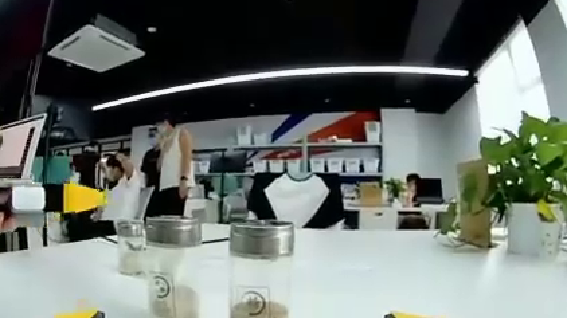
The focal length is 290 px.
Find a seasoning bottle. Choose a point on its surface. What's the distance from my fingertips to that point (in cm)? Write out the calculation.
Where the fingertips would meet: pixel (267, 307), depth ≈ 12.8 cm
Seasoning bottle: pixel (261, 243), depth ≈ 21.4 cm
Forward = object depth - fingertip depth = 21.4 - 12.8 = 8.6 cm
Right of the fingertips ≈ 0.2 cm
Down from the fingertips ≈ -1.5 cm
Total distance = √(forward² + right² + down²) = √(8.6² + 0.2² + (-1.5)²) = 8.7 cm
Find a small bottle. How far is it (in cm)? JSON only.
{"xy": [129, 230], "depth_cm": 45.1}
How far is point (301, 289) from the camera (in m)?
0.414
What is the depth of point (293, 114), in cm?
495.2
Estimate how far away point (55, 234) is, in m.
1.931
